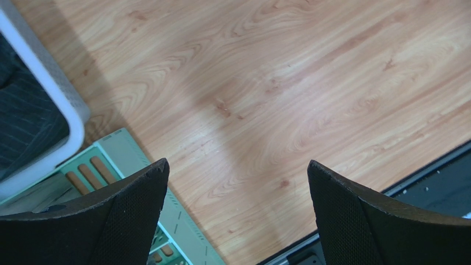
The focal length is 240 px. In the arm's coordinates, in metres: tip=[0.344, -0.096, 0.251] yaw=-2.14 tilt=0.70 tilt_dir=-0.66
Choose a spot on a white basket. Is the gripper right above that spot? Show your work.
White basket: pixel (18, 34)
Spot straight below the gripper: (227, 120)
Gap right in the picture ≈ -0.215 m
Gap up in the picture ≈ 0.101 m
Picture right, in the arm's axes = (cos(yaw), sin(yaw)) = (cos(-2.14), sin(-2.14)) = (-0.539, -0.842)
Picture up, in the arm's axes = (-sin(yaw), cos(yaw)) = (0.842, -0.539)
Move = gap right × picture right + gap up × picture up = -0.215 × (-0.539, -0.842) + 0.101 × (0.842, -0.539) = (0.201, 0.127) m
New position = tip + move = (0.344, -0.096) + (0.201, 0.127) = (0.545, 0.031) m
Distance to move = √(0.201² + 0.127²) = 0.238 m
Lined up (within 0.02 m)? 0.238 ≥ 0.02, so no
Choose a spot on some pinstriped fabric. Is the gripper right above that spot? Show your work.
Pinstriped fabric: pixel (33, 122)
Spot straight below the gripper: (227, 120)
Gap right in the picture ≈ -0.238 m
Gap up in the picture ≈ 0.007 m
Picture right, in the arm's axes = (cos(yaw), sin(yaw)) = (cos(-2.14), sin(-2.14)) = (-0.539, -0.842)
Picture up, in the arm's axes = (-sin(yaw), cos(yaw)) = (0.842, -0.539)
Move = gap right × picture right + gap up × picture up = -0.238 × (-0.539, -0.842) + 0.007 × (0.842, -0.539) = (0.134, 0.197) m
New position = tip + move = (0.344, -0.096) + (0.134, 0.197) = (0.478, 0.101) m
Distance to move = √(0.134² + 0.197²) = 0.238 m
Lined up (within 0.02 m)? 0.238 ≥ 0.02, so no
